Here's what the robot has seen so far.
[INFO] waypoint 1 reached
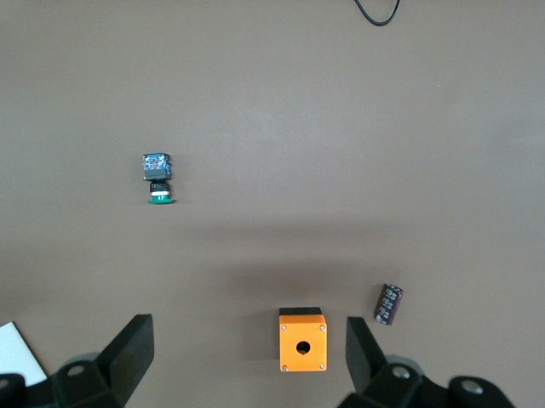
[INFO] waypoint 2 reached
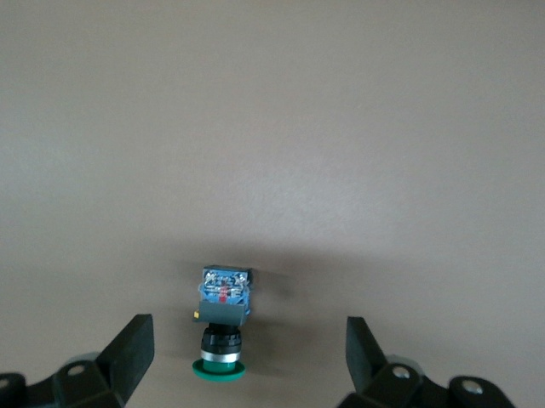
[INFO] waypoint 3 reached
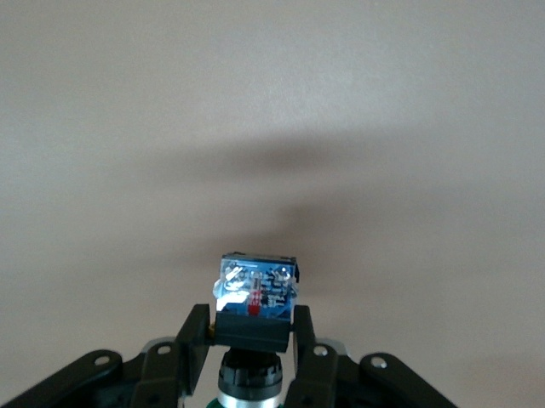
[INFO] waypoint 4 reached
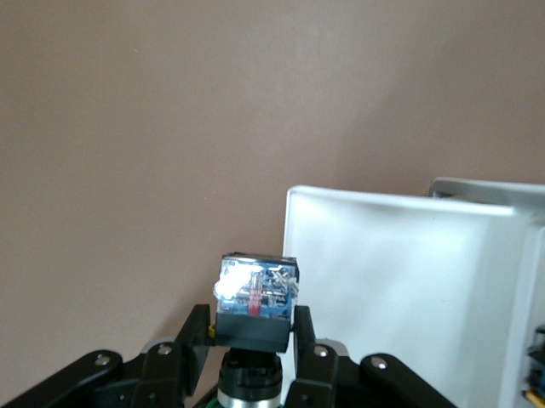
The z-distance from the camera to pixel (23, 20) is 0.346 meters.
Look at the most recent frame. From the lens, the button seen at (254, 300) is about 0.141 meters away.
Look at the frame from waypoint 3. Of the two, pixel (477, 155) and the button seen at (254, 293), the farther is pixel (477, 155).
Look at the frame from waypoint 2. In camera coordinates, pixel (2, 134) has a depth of 0.282 meters.
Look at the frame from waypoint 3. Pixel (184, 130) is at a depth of 0.281 meters.
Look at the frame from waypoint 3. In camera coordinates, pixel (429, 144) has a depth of 0.273 meters.
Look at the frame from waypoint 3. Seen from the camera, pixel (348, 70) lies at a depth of 0.263 meters.
